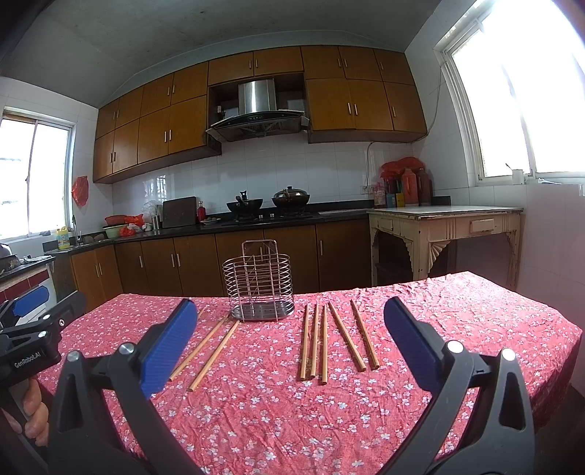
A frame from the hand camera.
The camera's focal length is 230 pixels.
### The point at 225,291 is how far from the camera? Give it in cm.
172.0 centimetres.

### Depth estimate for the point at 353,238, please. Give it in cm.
163.2 centimetres.

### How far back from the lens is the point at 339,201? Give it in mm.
2164 millimetres.

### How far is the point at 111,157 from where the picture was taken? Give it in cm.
177.9 centimetres.

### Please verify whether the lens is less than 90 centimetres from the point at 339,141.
No.

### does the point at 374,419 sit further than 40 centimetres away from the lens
No.

